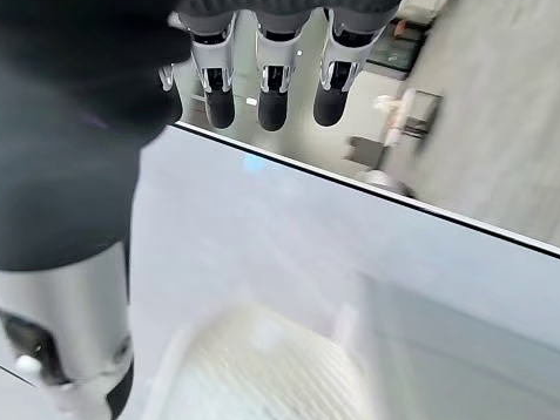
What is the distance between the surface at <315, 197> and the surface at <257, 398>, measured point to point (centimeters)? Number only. 37.8
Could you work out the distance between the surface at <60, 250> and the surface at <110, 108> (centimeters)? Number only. 2.9
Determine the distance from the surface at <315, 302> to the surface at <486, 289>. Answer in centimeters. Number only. 24.6
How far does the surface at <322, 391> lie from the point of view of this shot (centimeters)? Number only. 27.5
